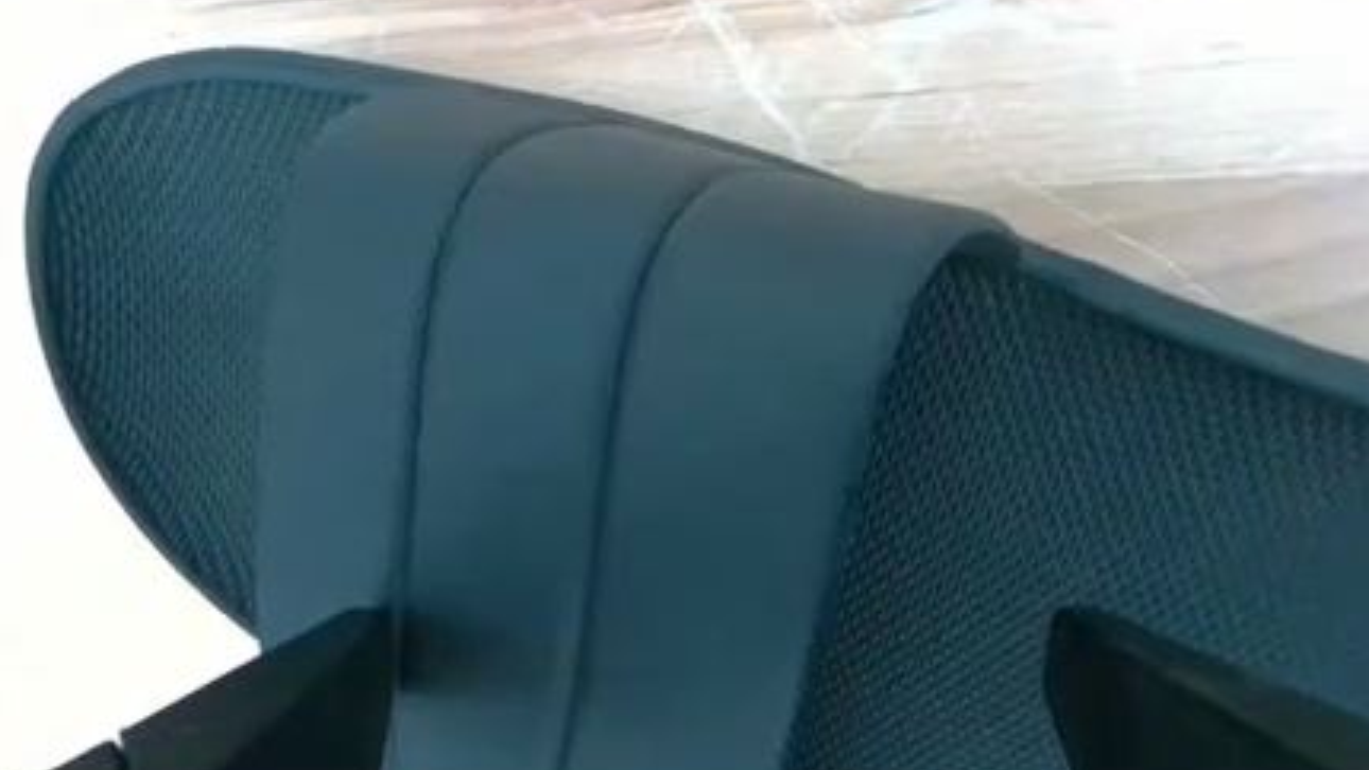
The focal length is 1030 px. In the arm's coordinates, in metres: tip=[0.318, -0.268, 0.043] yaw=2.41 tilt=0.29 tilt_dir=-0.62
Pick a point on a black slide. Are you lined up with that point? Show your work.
Black slide: at (628, 399)
Where the gripper would land: (736, 662)
Gap right in the image: about -0.012 m
Gap up in the image: about 0.027 m
Image right, in the arm's axes = (cos(yaw), sin(yaw)) = (cos(2.41), sin(2.41)) = (-0.744, 0.668)
Image up, in the arm's axes = (-sin(yaw), cos(yaw)) = (-0.668, -0.744)
Move = gap right * image right + gap up * image up = -0.012 * (-0.744, 0.668) + 0.027 * (-0.668, -0.744) = (-0.009, -0.028) m
New position = tip + move = (0.318, -0.268) + (-0.009, -0.028) = (0.309, -0.296) m
Length of the move = sqrt((-0.009)^2 + (-0.028)^2) = 0.029 m
Lined up (within 0.02 m)? 0.029 >= 0.02, so no
